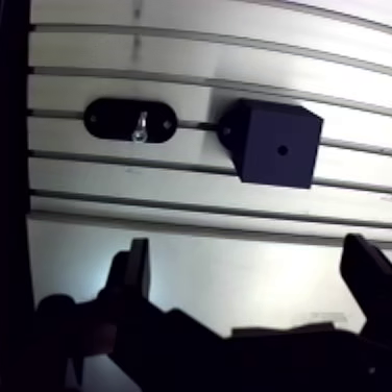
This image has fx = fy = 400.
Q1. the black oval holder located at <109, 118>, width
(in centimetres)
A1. My estimate is 4.6 cm.

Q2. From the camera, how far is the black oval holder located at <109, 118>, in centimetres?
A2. It's roughly 42.8 cm from the lens.

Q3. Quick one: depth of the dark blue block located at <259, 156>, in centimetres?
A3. The dark blue block located at <259, 156> sits about 38.4 cm away.

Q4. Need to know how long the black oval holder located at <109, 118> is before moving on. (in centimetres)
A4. Looks like 10.5 cm.

